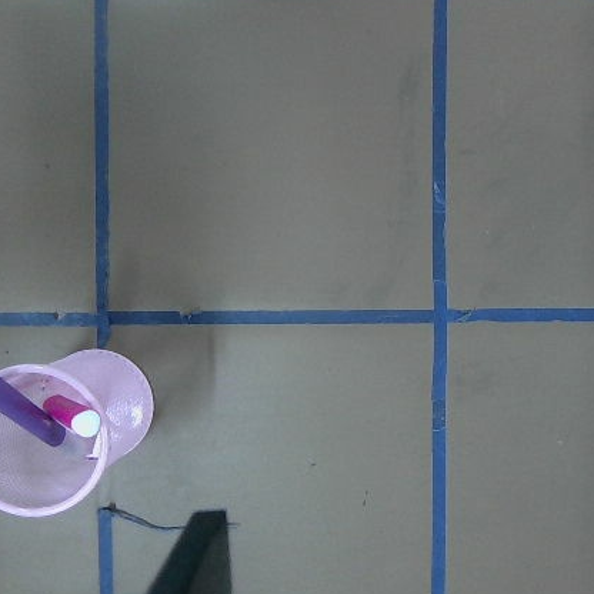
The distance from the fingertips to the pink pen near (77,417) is 29.1 centimetres.
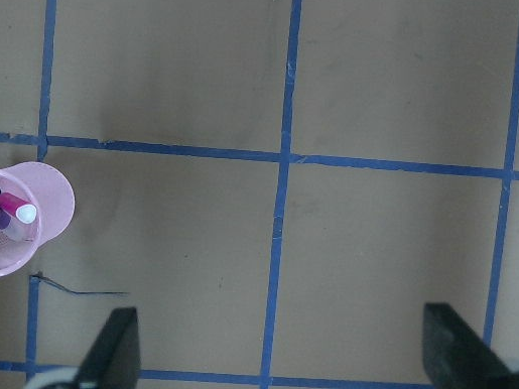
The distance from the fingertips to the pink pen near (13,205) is 30.5 centimetres.
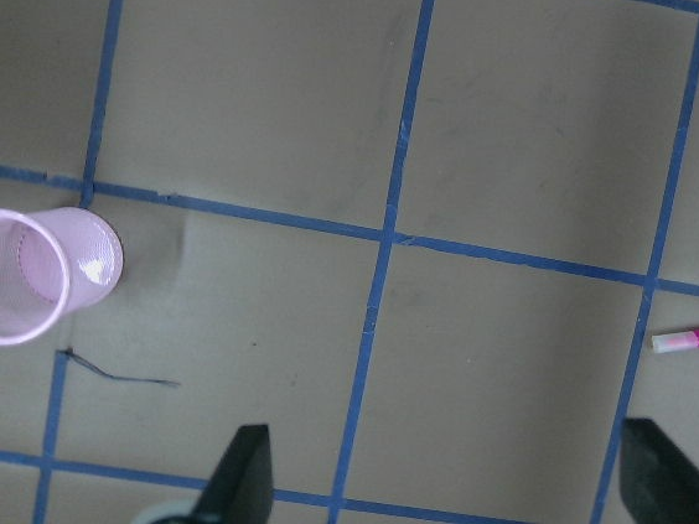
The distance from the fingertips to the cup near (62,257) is 31.9 centimetres.
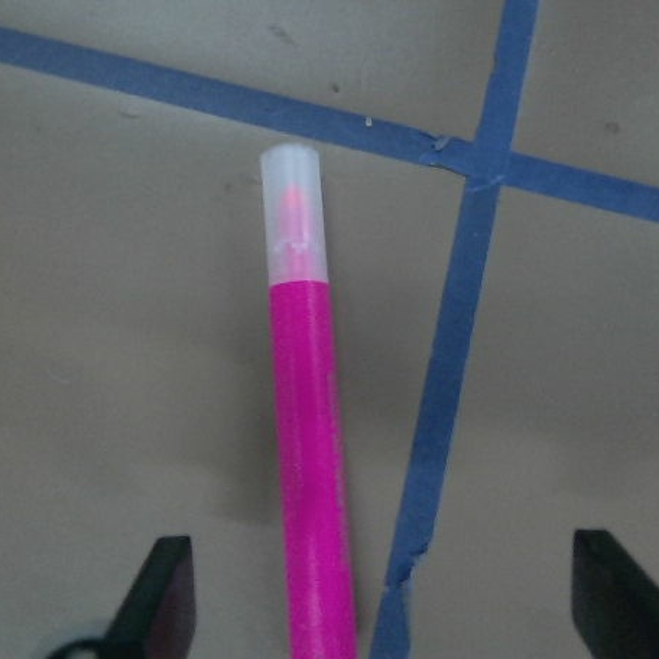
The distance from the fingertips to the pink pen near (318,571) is 1.5 centimetres.
